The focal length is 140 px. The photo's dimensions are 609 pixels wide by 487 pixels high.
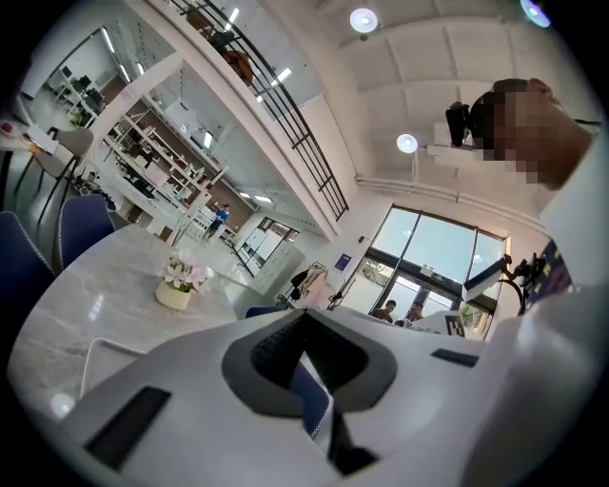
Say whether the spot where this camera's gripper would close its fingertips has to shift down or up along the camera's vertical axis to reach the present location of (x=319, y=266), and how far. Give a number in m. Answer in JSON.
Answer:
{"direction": "down", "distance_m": 0.605}

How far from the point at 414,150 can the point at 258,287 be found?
18.823ft

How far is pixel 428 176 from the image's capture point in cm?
330.0

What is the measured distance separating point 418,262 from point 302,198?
10.823 feet

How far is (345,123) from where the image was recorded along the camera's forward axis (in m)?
3.422

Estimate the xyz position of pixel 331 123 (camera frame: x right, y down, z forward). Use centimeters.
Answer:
(79.3, -327.6, 331.1)

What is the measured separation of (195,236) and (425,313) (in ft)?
21.800

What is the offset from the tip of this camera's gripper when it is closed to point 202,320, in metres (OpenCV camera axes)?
(-0.405, 0.259, 0.350)

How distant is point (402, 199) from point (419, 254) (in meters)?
1.874

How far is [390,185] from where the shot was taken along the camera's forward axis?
3917 mm

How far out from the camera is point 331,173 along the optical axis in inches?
147.12

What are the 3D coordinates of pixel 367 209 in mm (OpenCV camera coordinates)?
(2098, -1018, 4394)

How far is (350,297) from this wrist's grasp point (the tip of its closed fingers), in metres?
3.812

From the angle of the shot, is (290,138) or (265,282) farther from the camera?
(265,282)

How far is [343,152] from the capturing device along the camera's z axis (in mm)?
3944

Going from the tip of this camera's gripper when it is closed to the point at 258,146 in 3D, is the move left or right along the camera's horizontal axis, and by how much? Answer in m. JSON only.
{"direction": "left", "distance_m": 0.815}

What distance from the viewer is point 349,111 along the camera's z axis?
3.185m

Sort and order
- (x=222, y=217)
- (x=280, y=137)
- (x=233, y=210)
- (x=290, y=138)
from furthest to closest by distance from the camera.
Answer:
1. (x=233, y=210)
2. (x=222, y=217)
3. (x=290, y=138)
4. (x=280, y=137)

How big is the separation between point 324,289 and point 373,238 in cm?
200.3

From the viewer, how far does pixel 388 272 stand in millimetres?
3335

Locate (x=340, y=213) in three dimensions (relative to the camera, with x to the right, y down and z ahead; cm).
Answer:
(123.1, -91.5, 465.1)

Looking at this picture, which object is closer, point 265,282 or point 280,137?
point 280,137

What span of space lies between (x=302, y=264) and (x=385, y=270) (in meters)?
2.410

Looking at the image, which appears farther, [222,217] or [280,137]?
[222,217]

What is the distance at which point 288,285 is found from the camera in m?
4.245

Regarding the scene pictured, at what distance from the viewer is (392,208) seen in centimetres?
422.9

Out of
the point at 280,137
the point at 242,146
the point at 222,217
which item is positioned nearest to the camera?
the point at 280,137
